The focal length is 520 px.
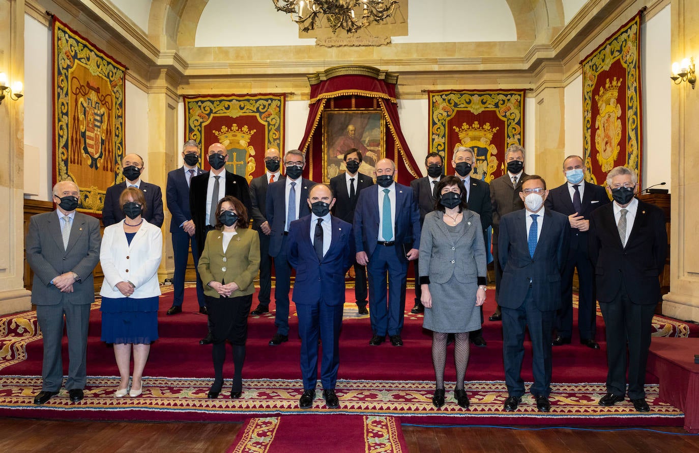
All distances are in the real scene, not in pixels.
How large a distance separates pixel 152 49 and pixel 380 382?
6665 millimetres

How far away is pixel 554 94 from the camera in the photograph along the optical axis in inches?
321

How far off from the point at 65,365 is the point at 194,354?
3.54 ft

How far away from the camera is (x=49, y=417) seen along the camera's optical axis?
3.55 metres

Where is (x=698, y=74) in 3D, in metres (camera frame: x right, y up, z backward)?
(3.32, 1.44, -4.91)

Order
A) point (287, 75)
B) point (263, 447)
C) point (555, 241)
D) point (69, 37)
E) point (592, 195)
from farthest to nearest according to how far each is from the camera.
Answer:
point (287, 75) → point (69, 37) → point (592, 195) → point (555, 241) → point (263, 447)

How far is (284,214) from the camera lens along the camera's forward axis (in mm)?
4453

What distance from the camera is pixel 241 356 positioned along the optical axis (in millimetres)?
3717

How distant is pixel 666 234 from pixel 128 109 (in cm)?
737

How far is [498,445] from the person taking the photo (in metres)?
3.15

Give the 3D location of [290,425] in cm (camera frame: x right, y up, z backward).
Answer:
(-38, -127, -329)

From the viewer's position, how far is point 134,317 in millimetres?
3666

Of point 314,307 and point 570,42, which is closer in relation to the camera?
point 314,307

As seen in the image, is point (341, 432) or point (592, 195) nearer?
point (341, 432)

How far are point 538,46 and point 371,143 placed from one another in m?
2.98

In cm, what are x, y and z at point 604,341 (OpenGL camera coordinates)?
(224, -101, -454)

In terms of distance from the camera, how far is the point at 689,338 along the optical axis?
4.30 m

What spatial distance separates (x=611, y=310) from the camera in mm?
3576

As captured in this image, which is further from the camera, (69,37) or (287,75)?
(287,75)

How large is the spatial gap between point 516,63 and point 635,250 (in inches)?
230

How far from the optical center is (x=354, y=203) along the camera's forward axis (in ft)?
16.1

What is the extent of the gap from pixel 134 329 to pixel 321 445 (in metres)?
1.60

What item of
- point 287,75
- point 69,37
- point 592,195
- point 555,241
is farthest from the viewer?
point 287,75
